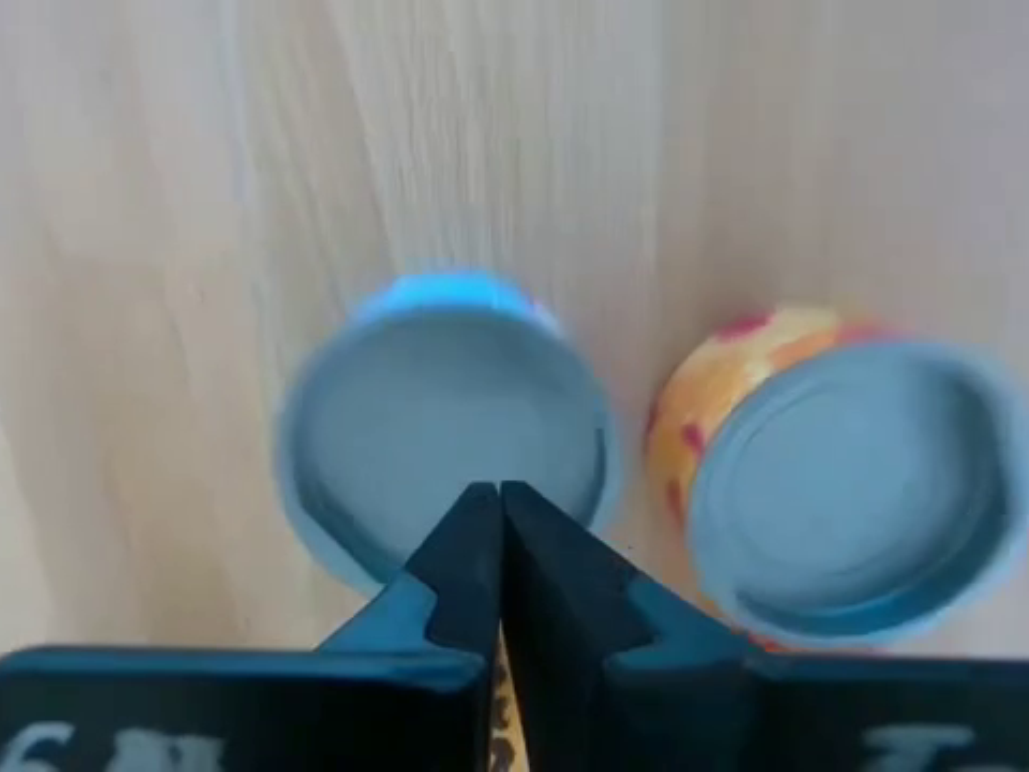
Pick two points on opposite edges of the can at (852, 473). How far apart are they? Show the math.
True span ≈ 7.3 cm
Opposite edges: (776, 310), (925, 629)
Span in the image = sqrt((925 - 776)^2 + (629 - 310)^2) = 352 px
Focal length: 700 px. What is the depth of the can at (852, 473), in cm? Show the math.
Depth = focal length * true span / span in the image = 700 * 7.3 / 352 = 14.5 cm
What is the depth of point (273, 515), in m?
0.343
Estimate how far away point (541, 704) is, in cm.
7.9
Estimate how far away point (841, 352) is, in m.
0.129
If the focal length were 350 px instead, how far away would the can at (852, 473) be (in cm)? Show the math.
Depth = focal length * true span / span in the image = 350 * 7.3 / 352 = 7.3 cm
